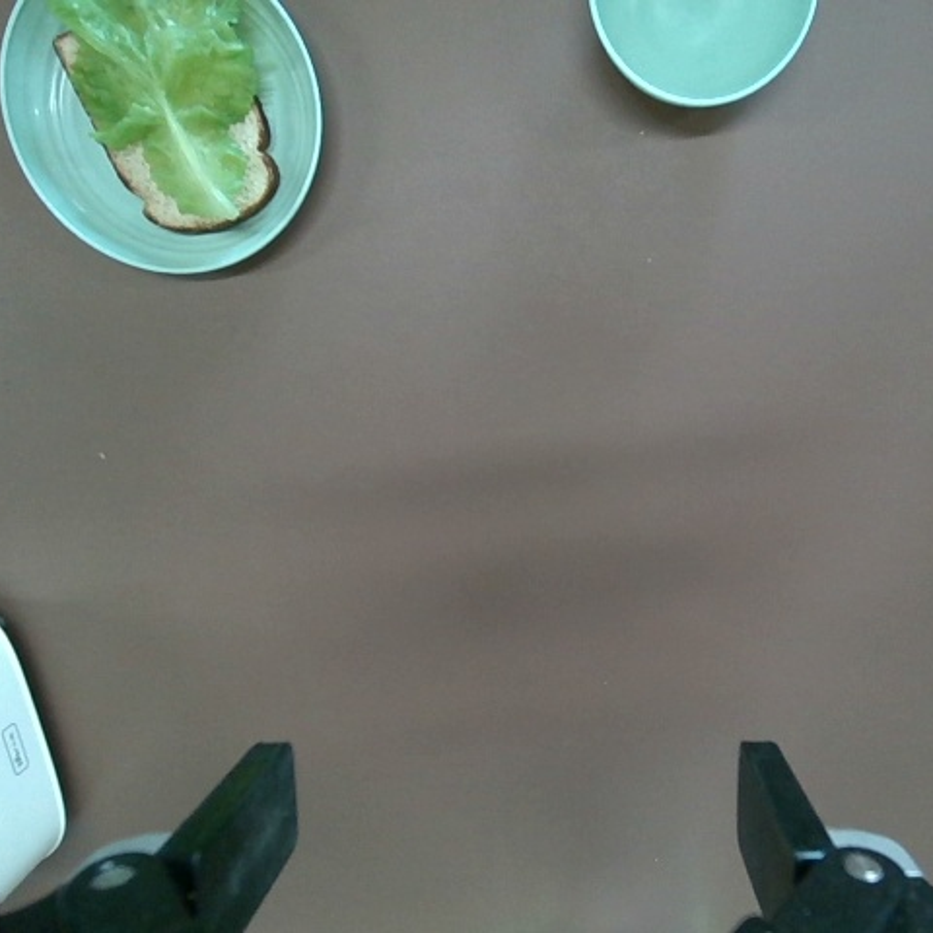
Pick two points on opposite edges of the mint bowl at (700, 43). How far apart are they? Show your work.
Real span ~ 11.0 cm
Opposite edges: (609, 54), (794, 54)
Span in pixels = 794 - 609 = 185 px
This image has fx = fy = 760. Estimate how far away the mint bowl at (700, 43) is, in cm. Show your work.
Distance from the camera = focal length * real span / span in pixels = 760 * 11.0 / 185 = 45.2 cm
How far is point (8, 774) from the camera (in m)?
0.54
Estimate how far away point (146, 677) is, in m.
0.59
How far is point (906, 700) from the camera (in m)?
0.60
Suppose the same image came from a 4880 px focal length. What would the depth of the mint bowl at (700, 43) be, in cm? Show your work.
Distance from the camera = focal length * real span / span in pixels = 4880 * 11.0 / 185 = 290.2 cm
